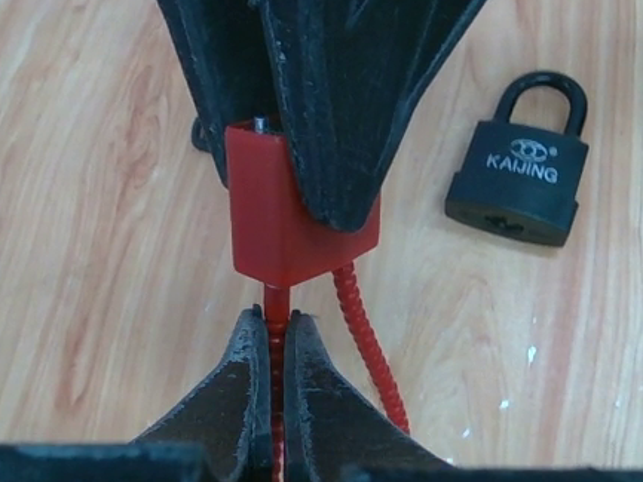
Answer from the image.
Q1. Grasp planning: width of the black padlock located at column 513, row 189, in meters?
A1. I'd estimate 0.051 m.

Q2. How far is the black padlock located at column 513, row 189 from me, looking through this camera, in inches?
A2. Close to 11.4 in.

